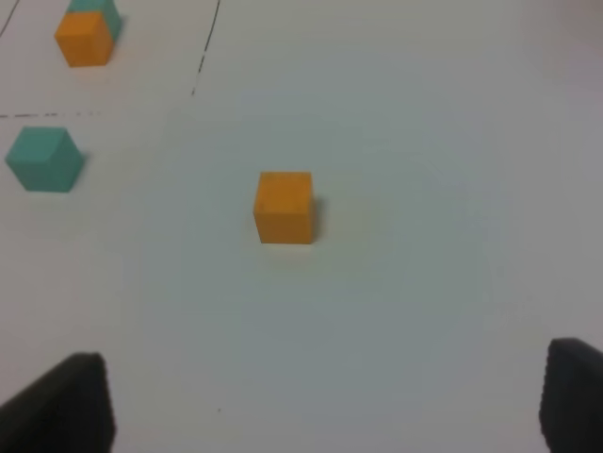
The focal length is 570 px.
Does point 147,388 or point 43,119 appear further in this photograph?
point 43,119

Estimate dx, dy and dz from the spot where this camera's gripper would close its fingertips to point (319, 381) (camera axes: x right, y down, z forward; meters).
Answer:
(0.009, 0.067, 0.248)

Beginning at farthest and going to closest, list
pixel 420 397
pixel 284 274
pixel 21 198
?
pixel 21 198, pixel 284 274, pixel 420 397

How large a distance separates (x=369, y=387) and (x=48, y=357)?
22.1cm

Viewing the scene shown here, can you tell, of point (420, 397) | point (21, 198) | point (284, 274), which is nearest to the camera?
point (420, 397)

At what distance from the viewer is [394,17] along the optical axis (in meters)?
0.62

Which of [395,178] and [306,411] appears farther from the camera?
[395,178]

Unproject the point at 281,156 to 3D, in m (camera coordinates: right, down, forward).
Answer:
(-0.016, -0.066, 0.503)

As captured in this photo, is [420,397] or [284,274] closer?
[420,397]

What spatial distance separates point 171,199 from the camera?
480 millimetres

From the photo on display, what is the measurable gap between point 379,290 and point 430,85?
0.775 feet

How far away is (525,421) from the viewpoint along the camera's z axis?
342 millimetres

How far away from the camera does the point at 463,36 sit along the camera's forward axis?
58.8 cm

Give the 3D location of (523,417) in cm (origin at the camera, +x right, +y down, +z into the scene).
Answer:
(13.4, 11.2, 34.3)

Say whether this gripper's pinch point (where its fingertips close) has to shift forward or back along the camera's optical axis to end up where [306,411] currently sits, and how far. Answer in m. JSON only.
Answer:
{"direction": "forward", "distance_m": 0.237}

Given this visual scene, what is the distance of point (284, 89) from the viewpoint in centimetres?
56.1

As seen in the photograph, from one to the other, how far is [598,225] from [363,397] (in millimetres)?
222

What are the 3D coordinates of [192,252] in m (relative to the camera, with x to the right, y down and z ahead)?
(-0.083, 0.017, 0.443)

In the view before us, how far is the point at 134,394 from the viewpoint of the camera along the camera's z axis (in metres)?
0.37

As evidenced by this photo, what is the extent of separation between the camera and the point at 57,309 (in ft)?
1.38

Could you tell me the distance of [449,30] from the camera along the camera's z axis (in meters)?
0.60

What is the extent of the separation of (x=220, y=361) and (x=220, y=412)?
0.04 metres

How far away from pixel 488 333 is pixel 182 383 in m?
0.20

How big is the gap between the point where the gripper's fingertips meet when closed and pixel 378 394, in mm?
254

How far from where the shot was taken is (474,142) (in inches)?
19.30

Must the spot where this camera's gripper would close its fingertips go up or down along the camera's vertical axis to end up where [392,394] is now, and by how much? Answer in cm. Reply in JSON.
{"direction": "down", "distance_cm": 7.2}

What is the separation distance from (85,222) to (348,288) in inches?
8.93
